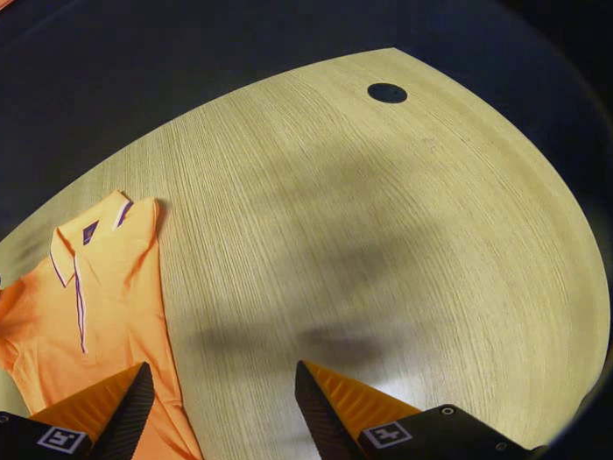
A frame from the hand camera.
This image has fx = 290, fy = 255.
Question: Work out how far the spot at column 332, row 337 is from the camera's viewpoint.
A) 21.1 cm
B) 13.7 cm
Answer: A

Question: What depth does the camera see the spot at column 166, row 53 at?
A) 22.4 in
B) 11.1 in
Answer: B

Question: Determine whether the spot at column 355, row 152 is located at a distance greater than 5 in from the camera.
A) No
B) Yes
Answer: B

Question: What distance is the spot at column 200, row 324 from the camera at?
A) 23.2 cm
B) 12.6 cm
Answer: A

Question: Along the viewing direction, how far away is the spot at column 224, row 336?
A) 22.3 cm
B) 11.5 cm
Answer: A

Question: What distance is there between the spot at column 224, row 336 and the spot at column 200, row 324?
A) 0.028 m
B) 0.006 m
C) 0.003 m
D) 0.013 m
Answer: A

